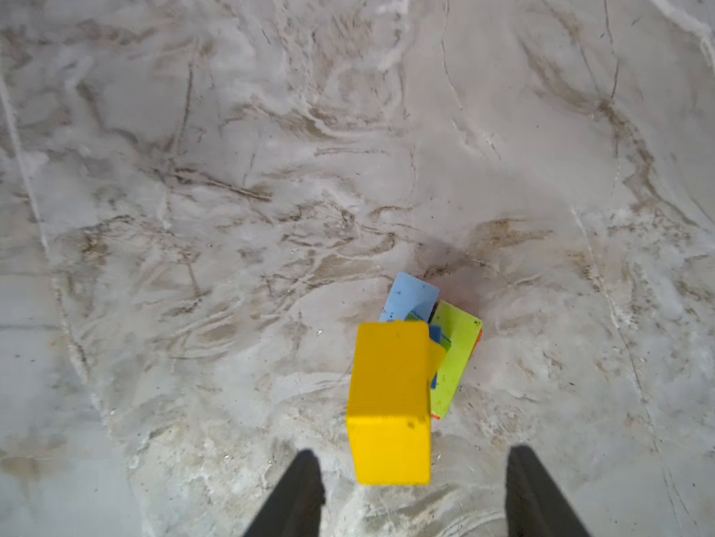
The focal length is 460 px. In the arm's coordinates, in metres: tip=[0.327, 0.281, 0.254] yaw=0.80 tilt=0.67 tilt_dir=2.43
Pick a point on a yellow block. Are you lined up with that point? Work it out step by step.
Yellow block: at (394, 365)
Spot straight below the gripper: (419, 409)
Error right in the image: about -0.010 m
Error up in the image: about 0.011 m
Image right, in the arm's axes = (cos(yaw), sin(yaw)) = (cos(0.80), sin(0.80)) = (0.697, 0.717)
Image up, in the arm's axes = (-sin(yaw), cos(yaw)) = (-0.717, 0.697)
Move = error right * image right + error up * image up = -0.010 * (0.697, 0.717) + 0.011 * (-0.717, 0.697) = (-0.015, 0.000) m
New position = tip + move = (0.327, 0.281) + (-0.015, 0.000) = (0.312, 0.281) m
Distance to move = sqrt((-0.015)^2 + 0.000^2) = 0.015 m
Lined up (within 0.02 m)? 0.015 < 0.02, so yes
